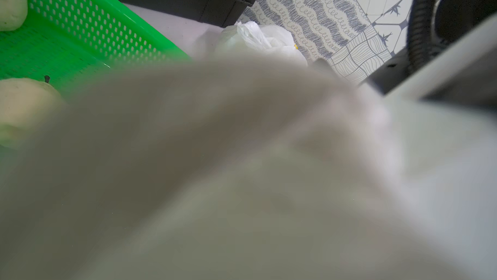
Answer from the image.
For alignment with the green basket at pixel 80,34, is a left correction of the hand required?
Yes
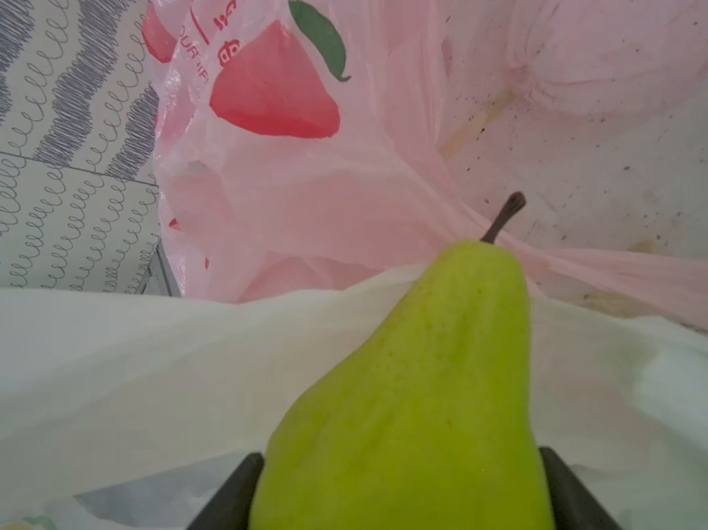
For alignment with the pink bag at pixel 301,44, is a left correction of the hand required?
Yes
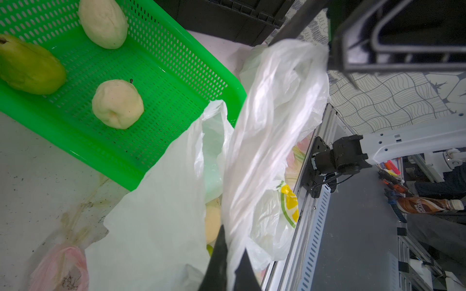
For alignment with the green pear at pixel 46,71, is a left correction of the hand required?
Yes
